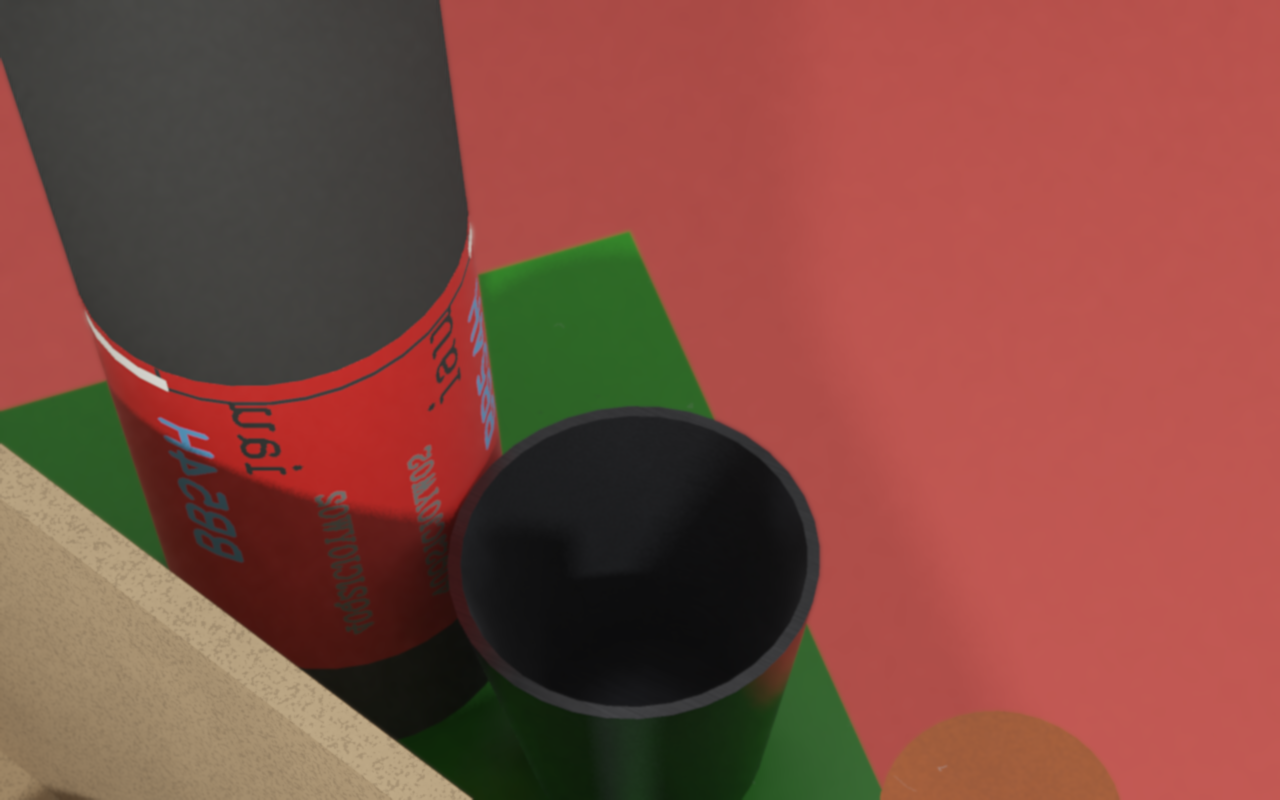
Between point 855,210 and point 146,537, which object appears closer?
point 146,537

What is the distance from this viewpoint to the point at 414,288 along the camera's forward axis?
0.551 m

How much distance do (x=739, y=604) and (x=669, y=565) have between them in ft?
0.068

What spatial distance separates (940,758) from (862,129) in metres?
1.608

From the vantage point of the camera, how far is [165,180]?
499mm

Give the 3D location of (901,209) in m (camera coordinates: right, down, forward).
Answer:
(0.187, -0.136, 1.864)

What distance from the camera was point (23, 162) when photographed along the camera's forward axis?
1.923 m

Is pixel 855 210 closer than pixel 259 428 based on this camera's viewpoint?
No

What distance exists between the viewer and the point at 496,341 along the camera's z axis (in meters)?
0.753

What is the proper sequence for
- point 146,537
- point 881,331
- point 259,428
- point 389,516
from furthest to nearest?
point 881,331 → point 146,537 → point 389,516 → point 259,428

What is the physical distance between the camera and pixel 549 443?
0.628 metres

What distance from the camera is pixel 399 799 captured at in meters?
0.474

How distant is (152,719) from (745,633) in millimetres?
171

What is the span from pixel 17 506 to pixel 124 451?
0.219 metres

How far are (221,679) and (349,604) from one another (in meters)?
0.124

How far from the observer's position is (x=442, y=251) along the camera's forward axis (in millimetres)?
555

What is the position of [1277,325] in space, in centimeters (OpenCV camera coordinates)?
(43.6, -5.1, 179.0)

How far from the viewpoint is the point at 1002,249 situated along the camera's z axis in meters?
1.839

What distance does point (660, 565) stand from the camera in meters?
0.666

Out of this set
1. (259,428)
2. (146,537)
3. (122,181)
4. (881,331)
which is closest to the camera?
(122,181)

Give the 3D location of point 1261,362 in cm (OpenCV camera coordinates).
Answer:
(42.1, -2.5, 177.1)

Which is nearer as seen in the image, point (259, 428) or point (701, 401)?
point (259, 428)

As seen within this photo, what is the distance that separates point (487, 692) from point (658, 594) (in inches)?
2.07
